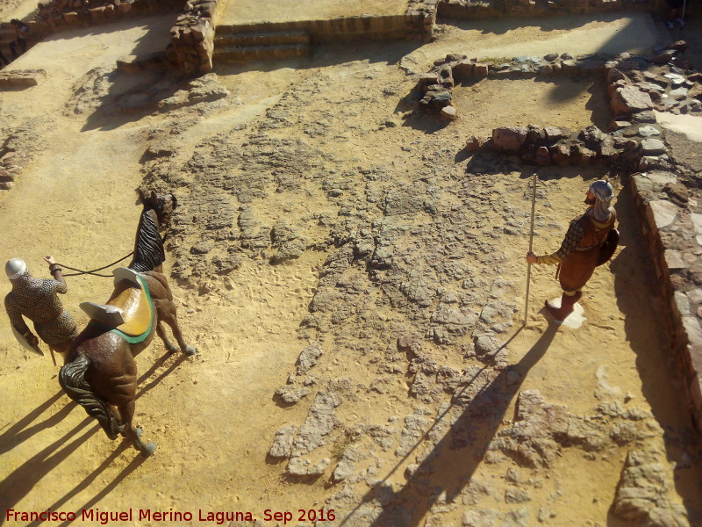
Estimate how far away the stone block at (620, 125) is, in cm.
763.7
